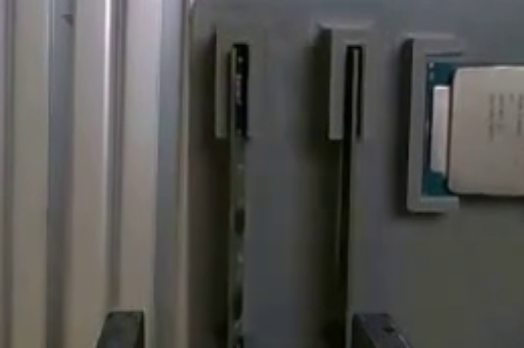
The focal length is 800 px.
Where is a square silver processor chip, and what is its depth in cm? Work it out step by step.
Location: (508, 112)
Edge pixels: (508, 67), (508, 195)
Size in pixels = 195 - 67 = 128 px
Real size ≈ 4.2 cm
Depth = focal length × real size / size in pixels = 800 × 4.2 / 128 = 26.2 cm
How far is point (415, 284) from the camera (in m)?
0.280
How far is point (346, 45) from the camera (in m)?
0.252
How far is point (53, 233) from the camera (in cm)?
29.6
